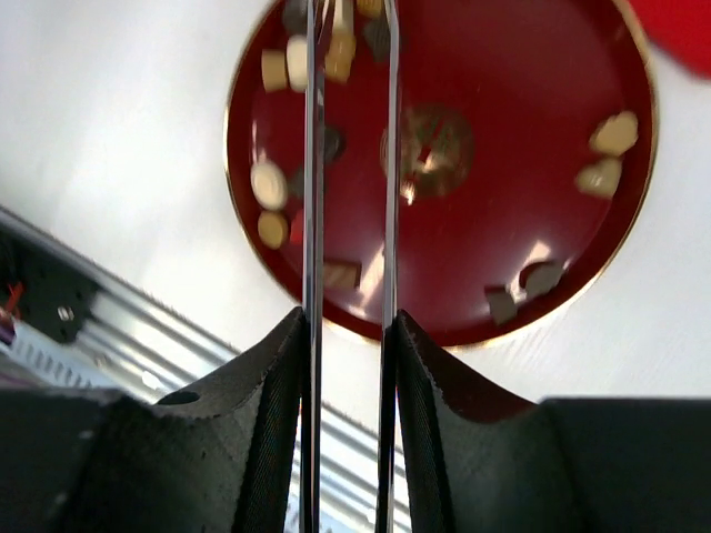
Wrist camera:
Using the camera's axis convention (x right, y down, z forward), give the vector in centimeters that goes from the gripper's fingertips to the gold emblem. (6.2, -11.4, 17.6)
